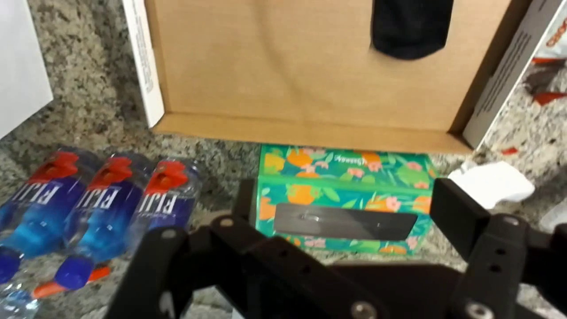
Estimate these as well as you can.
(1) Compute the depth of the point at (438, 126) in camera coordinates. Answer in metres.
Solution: 0.433
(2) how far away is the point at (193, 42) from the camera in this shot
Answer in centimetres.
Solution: 36.0
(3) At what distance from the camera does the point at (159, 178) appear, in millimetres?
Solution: 410
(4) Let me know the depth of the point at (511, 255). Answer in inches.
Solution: 3.6
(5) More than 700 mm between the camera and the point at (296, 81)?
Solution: no
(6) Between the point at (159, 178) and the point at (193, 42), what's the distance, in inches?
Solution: 6.7
